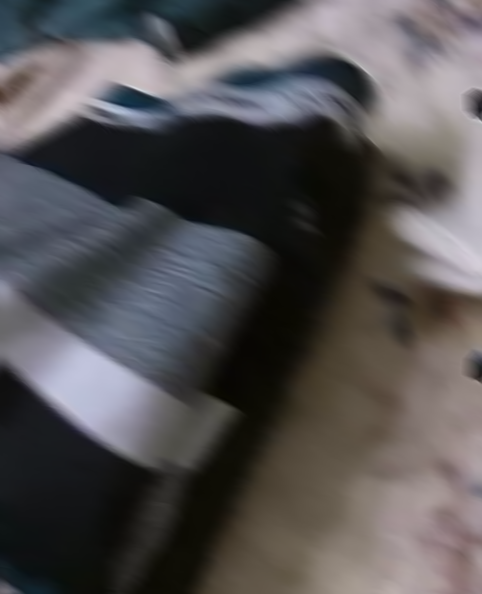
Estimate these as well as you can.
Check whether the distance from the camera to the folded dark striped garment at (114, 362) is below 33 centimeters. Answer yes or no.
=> Yes
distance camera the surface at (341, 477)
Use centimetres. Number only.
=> 18.8
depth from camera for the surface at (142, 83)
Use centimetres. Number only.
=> 41.8
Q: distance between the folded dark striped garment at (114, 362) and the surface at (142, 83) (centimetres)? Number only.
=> 33.6
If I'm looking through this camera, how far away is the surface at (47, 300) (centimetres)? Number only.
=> 19.0
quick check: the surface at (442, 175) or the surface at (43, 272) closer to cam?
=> surface at (43, 272)
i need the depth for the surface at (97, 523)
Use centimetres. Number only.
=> 15.1
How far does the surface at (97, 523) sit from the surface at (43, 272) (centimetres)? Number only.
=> 10.4
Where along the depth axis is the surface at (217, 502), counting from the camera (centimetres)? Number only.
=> 18.8
